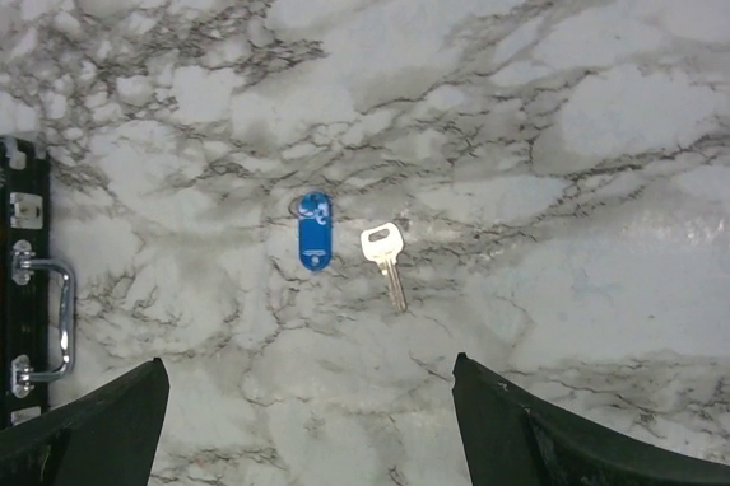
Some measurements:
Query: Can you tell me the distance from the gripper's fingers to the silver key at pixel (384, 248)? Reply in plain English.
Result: Looks like 16.3 cm.
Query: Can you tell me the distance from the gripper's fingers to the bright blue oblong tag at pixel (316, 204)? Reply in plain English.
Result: Looks like 18.5 cm.
